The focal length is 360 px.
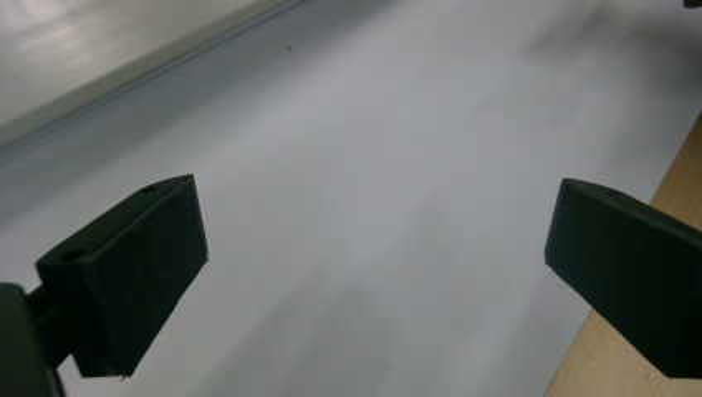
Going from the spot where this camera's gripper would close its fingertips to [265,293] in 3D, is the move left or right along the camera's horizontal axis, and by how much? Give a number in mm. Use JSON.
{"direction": "left", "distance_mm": 43}

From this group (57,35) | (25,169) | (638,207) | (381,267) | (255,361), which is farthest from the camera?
(57,35)

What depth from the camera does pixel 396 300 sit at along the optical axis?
140 mm

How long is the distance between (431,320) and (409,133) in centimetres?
9.6

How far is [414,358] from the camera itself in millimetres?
128

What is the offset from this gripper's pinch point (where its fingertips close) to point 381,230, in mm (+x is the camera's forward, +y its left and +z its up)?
(45, -3, -12)

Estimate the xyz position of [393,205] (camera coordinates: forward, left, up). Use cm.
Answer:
(16.4, -1.9, -0.3)

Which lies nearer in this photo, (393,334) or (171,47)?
(393,334)

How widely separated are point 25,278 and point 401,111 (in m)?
0.18

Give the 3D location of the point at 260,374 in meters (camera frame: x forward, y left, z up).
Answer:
(0.123, 0.031, -0.061)

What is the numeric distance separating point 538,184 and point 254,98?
0.15 meters

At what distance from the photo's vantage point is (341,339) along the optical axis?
13.1cm

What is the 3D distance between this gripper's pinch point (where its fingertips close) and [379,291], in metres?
0.05

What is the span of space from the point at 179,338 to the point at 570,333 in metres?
0.14

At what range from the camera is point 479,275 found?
5.77 inches

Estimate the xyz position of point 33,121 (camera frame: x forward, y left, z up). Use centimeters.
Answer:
(17.0, 15.1, 3.7)

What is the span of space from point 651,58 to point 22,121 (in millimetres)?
362

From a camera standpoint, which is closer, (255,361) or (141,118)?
(255,361)

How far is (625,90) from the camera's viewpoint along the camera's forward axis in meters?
0.22

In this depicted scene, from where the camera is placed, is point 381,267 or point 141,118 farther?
point 141,118

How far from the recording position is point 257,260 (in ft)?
0.48

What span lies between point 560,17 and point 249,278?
277 mm

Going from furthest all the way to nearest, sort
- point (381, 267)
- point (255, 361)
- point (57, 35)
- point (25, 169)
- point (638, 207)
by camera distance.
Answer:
point (57, 35)
point (25, 169)
point (381, 267)
point (255, 361)
point (638, 207)

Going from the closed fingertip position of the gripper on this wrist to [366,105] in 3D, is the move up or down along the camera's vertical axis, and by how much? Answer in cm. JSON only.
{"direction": "up", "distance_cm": 5.4}

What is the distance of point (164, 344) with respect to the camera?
128mm

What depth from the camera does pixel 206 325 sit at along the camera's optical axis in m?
0.13

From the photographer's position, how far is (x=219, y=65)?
213 millimetres
